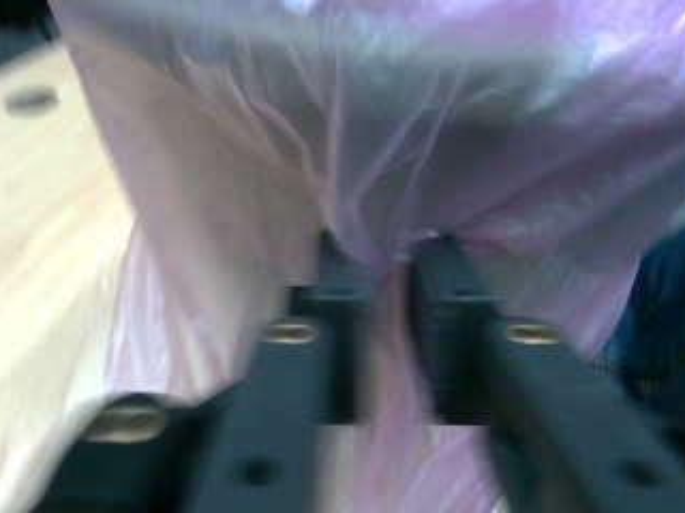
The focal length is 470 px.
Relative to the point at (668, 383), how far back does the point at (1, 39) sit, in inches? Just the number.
69.2
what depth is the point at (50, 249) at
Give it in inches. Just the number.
12.5
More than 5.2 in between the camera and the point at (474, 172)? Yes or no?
no
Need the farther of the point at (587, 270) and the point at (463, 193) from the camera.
point at (587, 270)
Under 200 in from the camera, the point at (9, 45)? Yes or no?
yes
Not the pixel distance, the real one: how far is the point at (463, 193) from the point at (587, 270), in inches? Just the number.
2.0
